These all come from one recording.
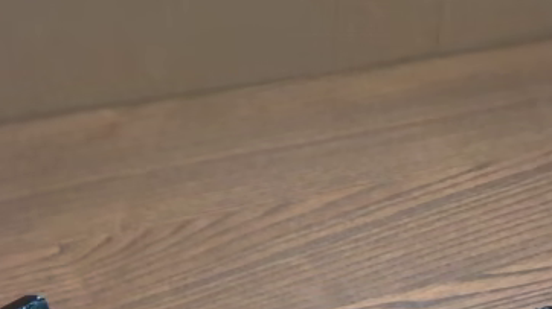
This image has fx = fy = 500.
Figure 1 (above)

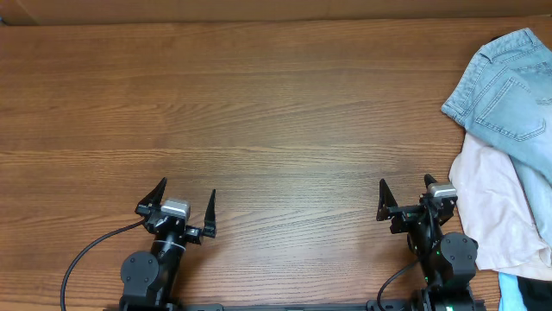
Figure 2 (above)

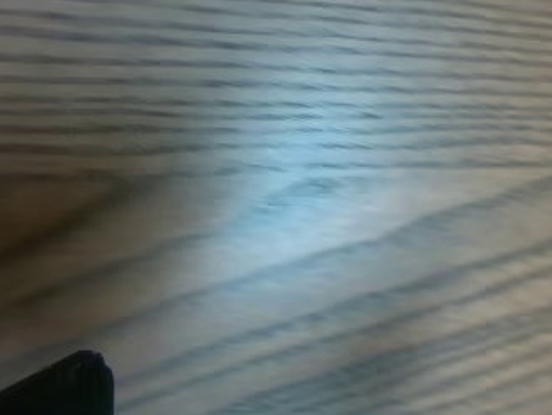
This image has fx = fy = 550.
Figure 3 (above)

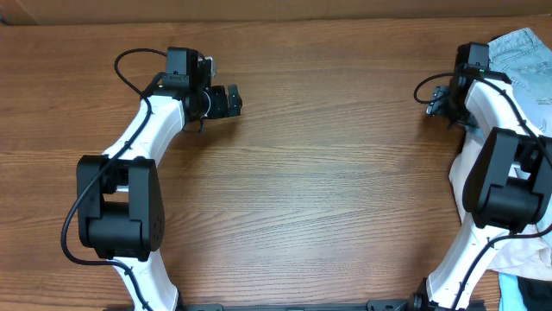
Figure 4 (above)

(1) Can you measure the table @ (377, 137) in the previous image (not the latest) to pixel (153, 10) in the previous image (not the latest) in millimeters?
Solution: 68mm.
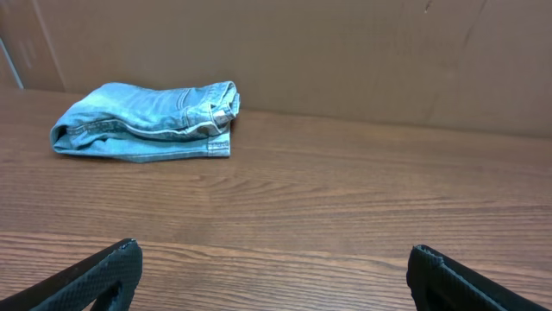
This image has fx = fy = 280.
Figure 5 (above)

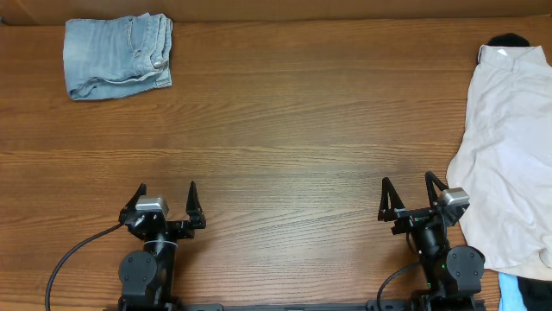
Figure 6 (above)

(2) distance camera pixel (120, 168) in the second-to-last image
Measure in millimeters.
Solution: 400mm.
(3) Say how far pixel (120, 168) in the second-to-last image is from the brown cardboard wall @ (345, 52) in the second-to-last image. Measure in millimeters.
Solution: 447mm.
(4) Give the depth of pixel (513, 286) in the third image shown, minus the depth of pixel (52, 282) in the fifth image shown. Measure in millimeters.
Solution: 101mm.
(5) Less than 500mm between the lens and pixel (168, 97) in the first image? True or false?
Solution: False.
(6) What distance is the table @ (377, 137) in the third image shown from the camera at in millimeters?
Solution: 157mm.
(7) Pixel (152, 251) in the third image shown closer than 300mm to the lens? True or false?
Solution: True.
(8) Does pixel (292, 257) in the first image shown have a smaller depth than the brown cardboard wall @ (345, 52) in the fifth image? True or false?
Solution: True.
